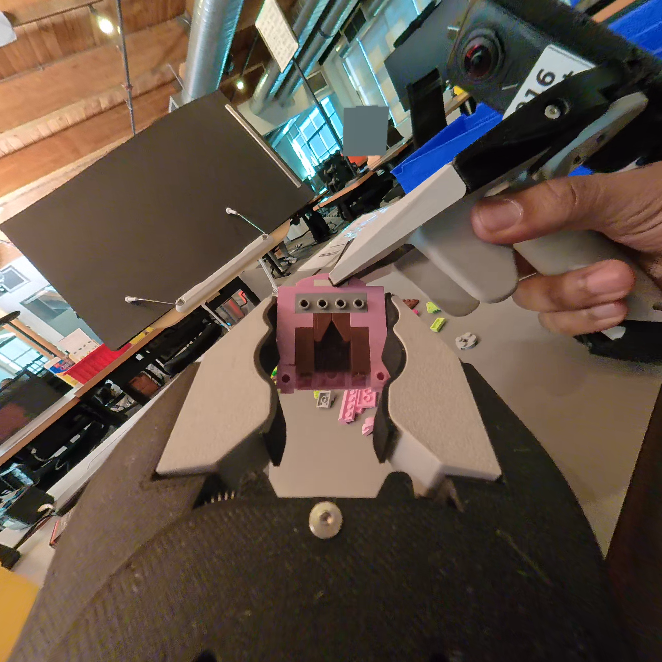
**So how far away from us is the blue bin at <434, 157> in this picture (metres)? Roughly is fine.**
The depth is 0.41 m.

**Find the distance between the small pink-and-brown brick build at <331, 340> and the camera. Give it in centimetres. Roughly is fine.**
About 12 cm.

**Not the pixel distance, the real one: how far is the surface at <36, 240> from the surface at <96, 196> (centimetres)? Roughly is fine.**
I get 12 cm.

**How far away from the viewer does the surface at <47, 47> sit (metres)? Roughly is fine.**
Somewhere near 2.91 m.

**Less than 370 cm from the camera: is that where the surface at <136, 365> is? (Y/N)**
Y.

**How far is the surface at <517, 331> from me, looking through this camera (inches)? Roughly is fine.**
It's roughly 8 in from the lens.

